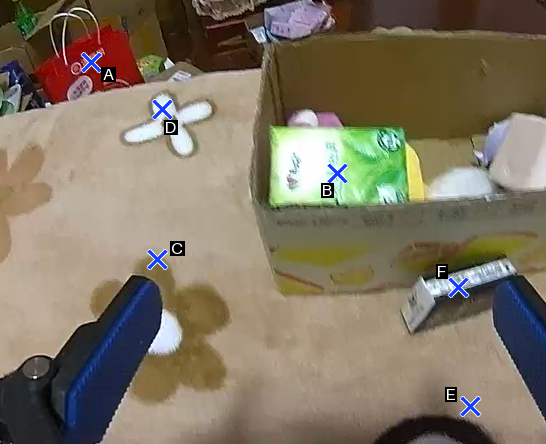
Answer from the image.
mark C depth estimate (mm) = 309
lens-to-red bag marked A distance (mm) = 813
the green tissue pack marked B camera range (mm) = 203
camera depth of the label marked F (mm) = 213
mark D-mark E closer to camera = mark E
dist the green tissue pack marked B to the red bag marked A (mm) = 829
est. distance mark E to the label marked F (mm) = 85
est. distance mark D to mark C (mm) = 175
